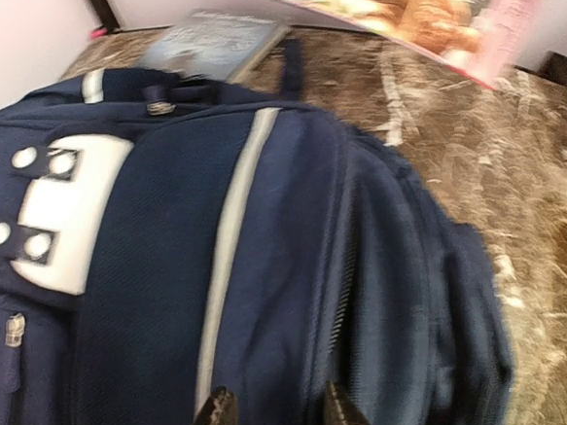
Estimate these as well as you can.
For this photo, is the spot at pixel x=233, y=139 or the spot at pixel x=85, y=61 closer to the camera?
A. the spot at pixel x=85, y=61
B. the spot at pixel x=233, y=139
B. the spot at pixel x=233, y=139
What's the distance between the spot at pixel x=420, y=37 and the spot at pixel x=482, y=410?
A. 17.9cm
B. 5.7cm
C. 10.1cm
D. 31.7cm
A. 17.9cm
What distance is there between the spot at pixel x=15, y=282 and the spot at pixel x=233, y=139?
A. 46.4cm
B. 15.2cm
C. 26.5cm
B. 15.2cm
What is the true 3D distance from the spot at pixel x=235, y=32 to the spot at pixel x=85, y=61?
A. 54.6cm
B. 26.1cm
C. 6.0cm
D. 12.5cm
B. 26.1cm
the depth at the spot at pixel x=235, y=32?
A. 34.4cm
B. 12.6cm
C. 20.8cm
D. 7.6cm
A. 34.4cm
